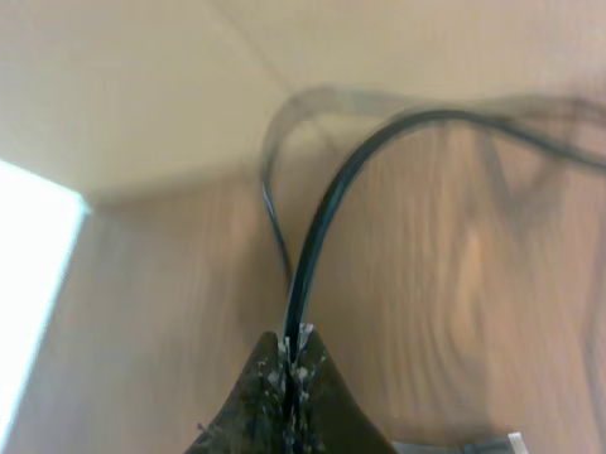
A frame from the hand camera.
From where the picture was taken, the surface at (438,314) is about 280 millimetres away.
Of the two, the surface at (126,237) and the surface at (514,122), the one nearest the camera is the surface at (514,122).
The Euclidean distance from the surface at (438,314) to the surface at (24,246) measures 535 millimetres.
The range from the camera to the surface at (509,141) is 304 millimetres.
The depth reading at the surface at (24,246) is 534 millimetres.
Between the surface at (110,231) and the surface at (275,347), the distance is 529 millimetres.
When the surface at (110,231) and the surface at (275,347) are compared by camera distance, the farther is the surface at (110,231).
